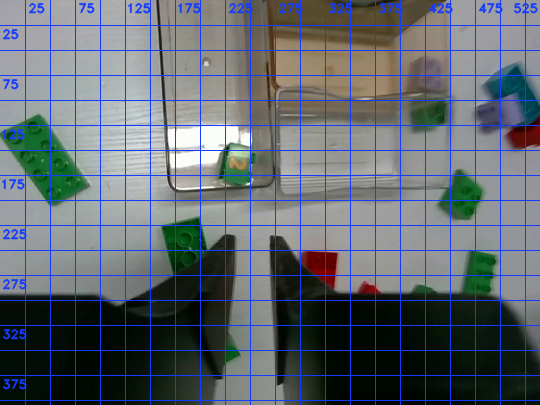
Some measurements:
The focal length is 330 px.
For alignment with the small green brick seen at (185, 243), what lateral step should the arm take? Left 6.0 cm
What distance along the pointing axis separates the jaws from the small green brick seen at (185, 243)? Approximately 6.6 cm
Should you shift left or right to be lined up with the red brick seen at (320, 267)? Right
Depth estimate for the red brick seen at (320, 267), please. Approximately 10.2 cm
